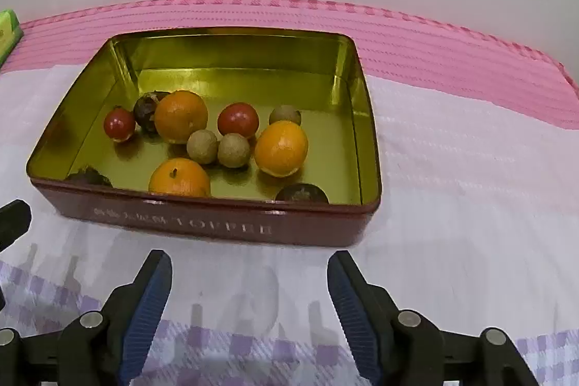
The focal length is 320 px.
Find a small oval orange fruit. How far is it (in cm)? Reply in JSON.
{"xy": [280, 151], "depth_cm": 20.9}
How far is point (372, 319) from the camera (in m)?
0.074
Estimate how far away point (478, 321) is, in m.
0.156
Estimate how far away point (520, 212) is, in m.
0.197
